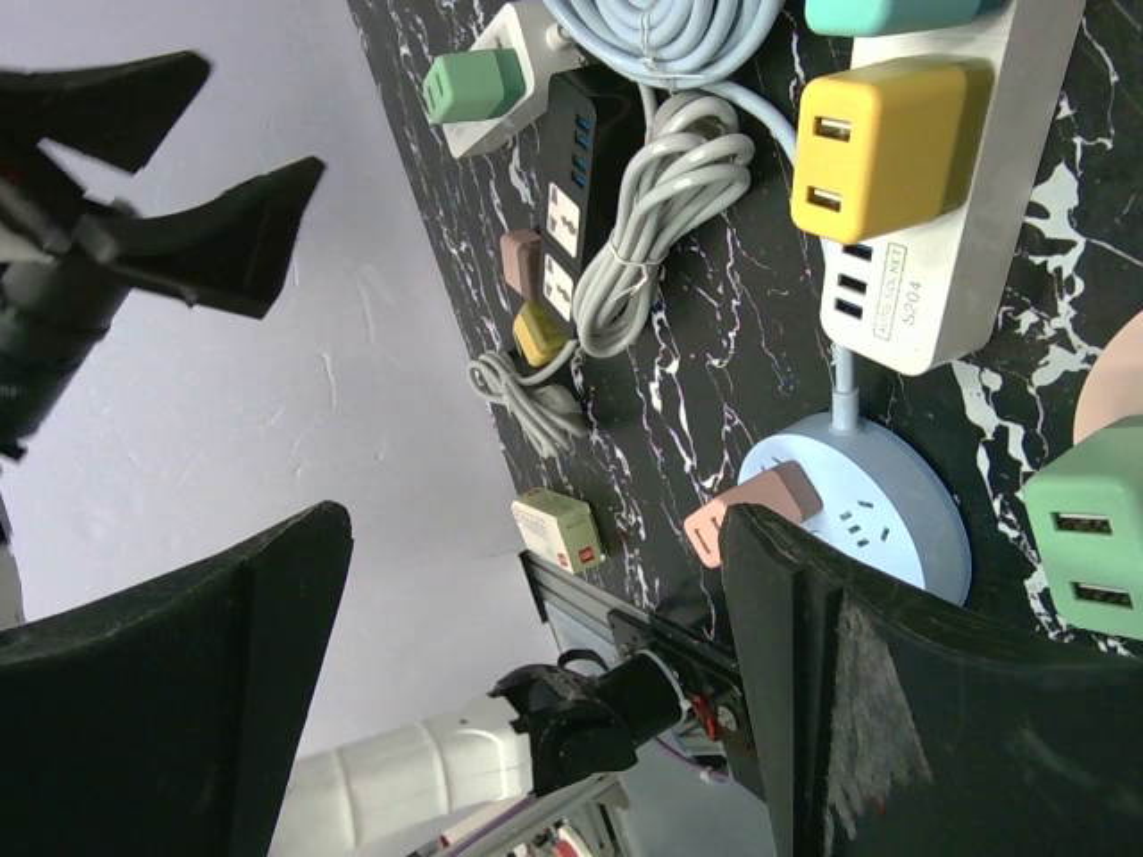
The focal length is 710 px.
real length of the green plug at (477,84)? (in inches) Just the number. 2.3
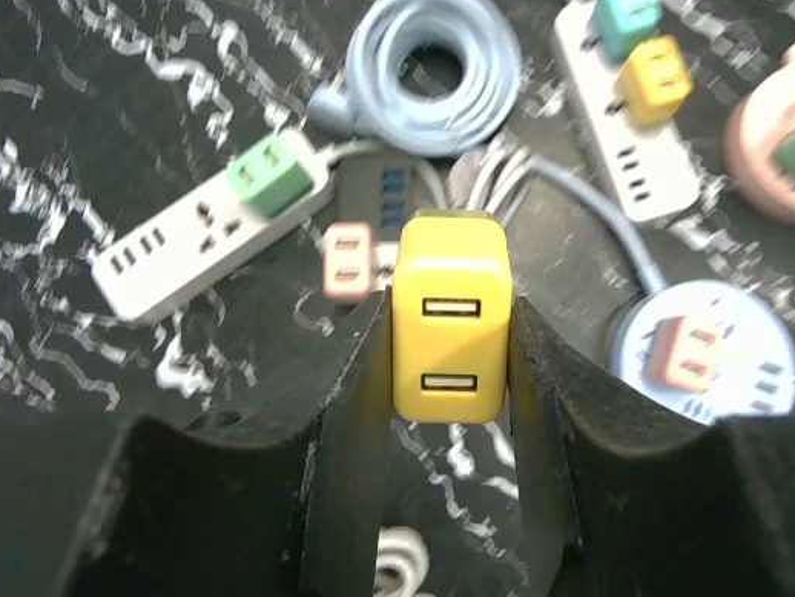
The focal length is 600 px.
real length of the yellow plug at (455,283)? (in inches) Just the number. 2.0
